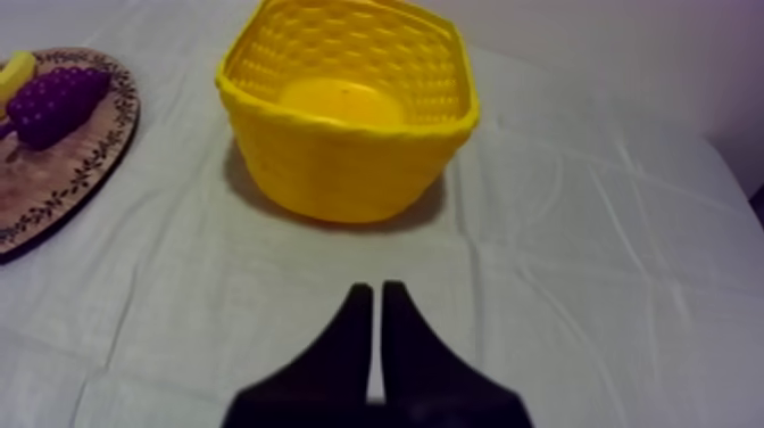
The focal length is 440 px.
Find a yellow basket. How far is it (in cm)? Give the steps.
Pixel: (340, 171)
Endpoints: (227, 112), (480, 112)
Size in pixels = 480 - 227 = 253 px
True size ≈ 16.6 cm
Distance from the camera = focal length * true size / size in pixels = 440 * 16.6 / 253 = 28.9 cm
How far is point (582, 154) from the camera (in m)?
0.497
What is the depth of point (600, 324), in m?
0.333
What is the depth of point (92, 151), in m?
0.306
